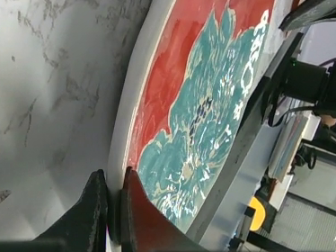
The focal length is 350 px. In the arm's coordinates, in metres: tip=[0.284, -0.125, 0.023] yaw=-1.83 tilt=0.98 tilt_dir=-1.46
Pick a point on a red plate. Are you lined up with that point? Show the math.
Red plate: at (213, 70)
Going straight down, the gripper lands at: (80, 162)
Error right in the picture ≈ 0.124 m
Error up in the picture ≈ 0.005 m
Picture right, in the arm's axes = (cos(yaw), sin(yaw)) = (cos(-1.83), sin(-1.83)) = (-0.256, -0.967)
Picture up, in the arm's axes = (-sin(yaw), cos(yaw)) = (0.967, -0.256)
Move = error right · picture right + error up · picture up = 0.124 · (-0.256, -0.967) + 0.005 · (0.967, -0.256) = (-0.027, -0.121) m
Target = tip + move = (0.284, -0.125) + (-0.027, -0.121) = (0.257, -0.246) m
Distance to move = √((-0.027)² + (-0.121)²) = 0.124 m
Lined up (within 0.02 m)? 0.124 ≥ 0.02, so no
